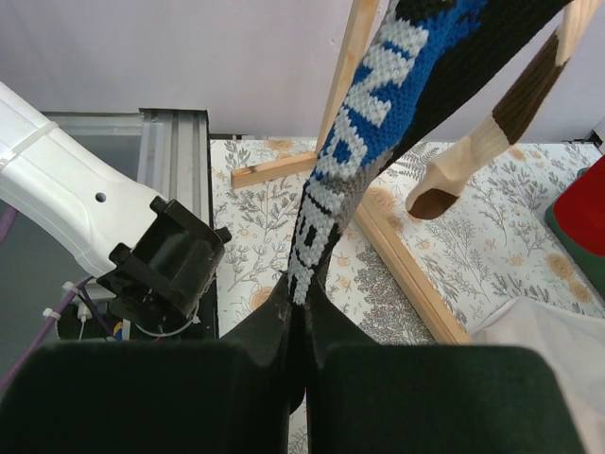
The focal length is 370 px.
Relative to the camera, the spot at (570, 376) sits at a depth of 38 centimeters.
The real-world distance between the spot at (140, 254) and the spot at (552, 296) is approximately 49 centimeters.
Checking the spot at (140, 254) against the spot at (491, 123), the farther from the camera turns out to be the spot at (491, 123).
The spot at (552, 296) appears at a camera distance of 48 centimeters.
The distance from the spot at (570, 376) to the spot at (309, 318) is 42 centimeters.
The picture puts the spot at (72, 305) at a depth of 37 centimeters.
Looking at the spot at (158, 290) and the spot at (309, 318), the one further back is the spot at (158, 290).
